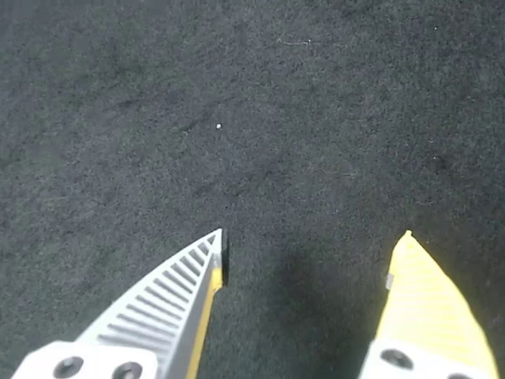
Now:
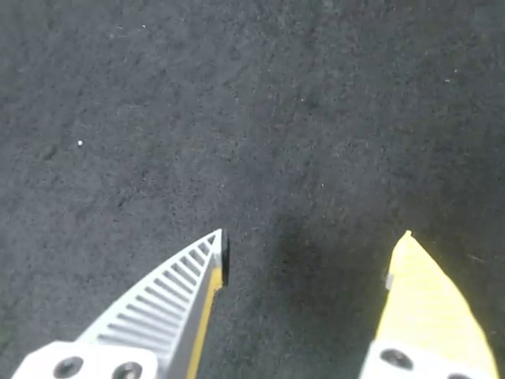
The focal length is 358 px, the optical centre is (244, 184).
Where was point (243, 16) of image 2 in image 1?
[403, 63]
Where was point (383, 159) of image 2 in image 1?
[491, 237]
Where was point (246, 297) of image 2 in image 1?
[326, 321]
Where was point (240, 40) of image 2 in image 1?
[393, 83]
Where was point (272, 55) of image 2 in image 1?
[419, 107]
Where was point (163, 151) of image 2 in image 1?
[291, 160]
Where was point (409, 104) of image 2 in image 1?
out of view
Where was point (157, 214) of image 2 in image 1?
[267, 215]
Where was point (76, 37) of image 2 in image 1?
[244, 29]
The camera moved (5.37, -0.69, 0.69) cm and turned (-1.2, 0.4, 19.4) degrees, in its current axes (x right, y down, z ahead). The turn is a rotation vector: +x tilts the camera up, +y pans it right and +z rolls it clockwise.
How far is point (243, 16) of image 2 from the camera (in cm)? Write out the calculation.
Match in image 1: (403, 63)
Lens distortion: small
Corrected for the turn = (403, 63) rotated by (1.2, -0.4, -19.4) degrees = (351, 9)
Disparity in x = 351 - 243 = 108 px
Pixels from centre = 351 - 244 = 107 px
Depth = (focal length * move right - pixels from centre * move ahead) / disparity = (358 * 5.37 - 107 * 0.69) / 108 = (1922.46 - 73.83) / 108 = 1848.63 / 108 = 17.1 cm
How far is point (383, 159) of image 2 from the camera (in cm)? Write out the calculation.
Match in image 1: (491, 237)
Lens distortion: small
Corrected for the turn = (491, 237) rotated by (1.2, -0.4, -19.4) degrees = (490, 145)
Disparity in x = 490 - 383 = 107 px
Pixels from centre = 490 - 244 = 246 px
Depth = (focal length * move right - pixels from centre * move ahead) / disparity = (358 * 5.37 - 246 * 0.69) / 107 = (1922.46 - 169.74) / 107 = 1752.72 / 107 = 16.4 cm
